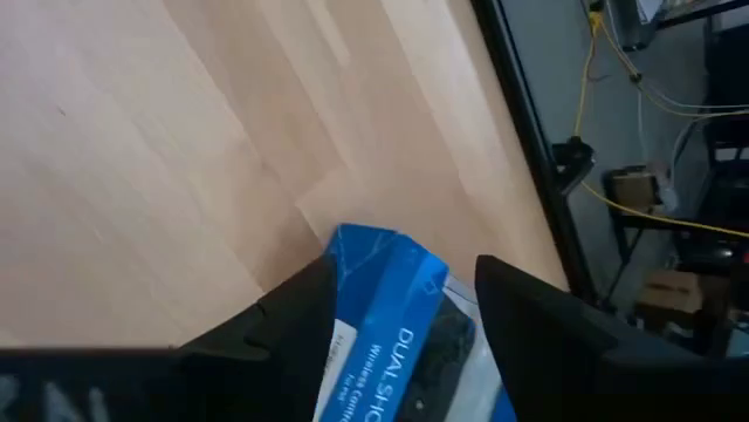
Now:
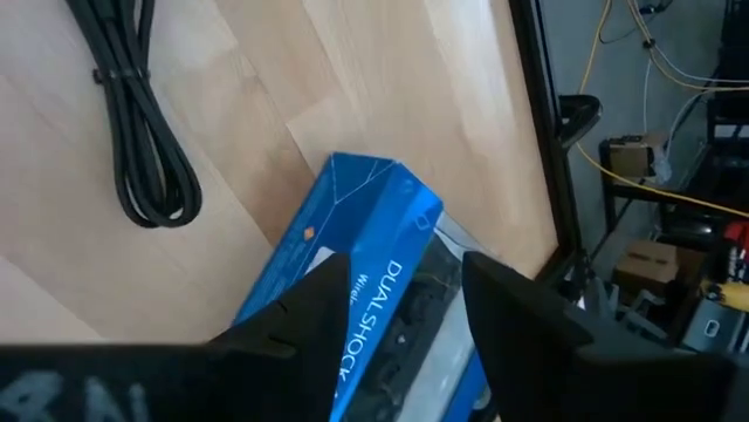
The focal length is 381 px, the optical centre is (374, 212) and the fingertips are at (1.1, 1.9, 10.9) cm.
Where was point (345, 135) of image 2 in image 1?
[351, 206]
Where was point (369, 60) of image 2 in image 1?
[368, 136]
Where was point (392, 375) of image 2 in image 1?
out of view
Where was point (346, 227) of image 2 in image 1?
[358, 299]
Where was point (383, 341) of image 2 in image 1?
[401, 408]
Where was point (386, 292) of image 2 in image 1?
[400, 360]
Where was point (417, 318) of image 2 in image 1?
[433, 381]
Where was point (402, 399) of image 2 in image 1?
out of view
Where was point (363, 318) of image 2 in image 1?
[378, 388]
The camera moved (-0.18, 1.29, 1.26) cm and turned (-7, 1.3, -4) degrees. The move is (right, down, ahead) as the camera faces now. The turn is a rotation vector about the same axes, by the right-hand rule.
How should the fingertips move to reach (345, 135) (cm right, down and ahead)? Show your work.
Match in image 1: (351, 206)
Lens distortion: small
With the camera's turn undone = (351, 206) rotated by (7, -1.3, 4) degrees = (344, 157)
Disparity in y = 157 − 135 = 22 px
Pixels from centre = 157 − 212 = -55 px
Depth = (focal length × move down − pixels from centre × move ahead) ÷ disparity = (381 × 1.29 − (-55) × 1.26) ÷ 22 = (491.49 − (-69.3)) ÷ 22 = 560.79 ÷ 22 = 25.5 cm
Right of the camera = (x − centre x) × depth ÷ focal length = (345 − 374) × 25.5 ÷ 381 = -1.9 cm
Down from the camera = (y − centre y) × depth ÷ focal length = (135 − 212) × 25.5 ÷ 381 = -5.2 cm
From the fingertips = (right, down, depth) − fingertips = (-1.9, -5.2, 25.5) − (1.1, 1.9, 10.9) = (-3.0, -7.1, 14.6) cm
Is that point where the fingertips would close? no
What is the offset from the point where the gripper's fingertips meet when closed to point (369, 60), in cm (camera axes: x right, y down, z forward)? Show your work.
Match in image 1: (368, 136)
Lens distortion: small
With the camera's turn undone = (368, 136) rotated by (7, -1.3, 4) degrees = (366, 86)
Disparity in y = 86 − 60 = 26 px
Pixels from centre = 86 − 212 = -126 px
Depth = (focal length × move down − pixels from centre × move ahead) ÷ disparity = (381 × 1.29 − (-126) × 1.26) ÷ 26 = (491.49 − (-158.76)) ÷ 26 = 650.25 ÷ 26 = 25.0 cm
Right of the camera = (x − centre x) × depth ÷ focal length = (369 − 374) × 25.0 ÷ 381 = -0.3 cm
Down from the camera = (y − centre y) × depth ÷ focal length = (60 − 212) × 25.0 ÷ 381 = -10.0 cm
From the fingertips = (right, down, depth) − fingertips = (-0.3, -10.0, 25.0) − (1.1, 1.9, 10.9) = (-1.4, -11.9, 14.1) cm
Is that point where the fingertips would close? no
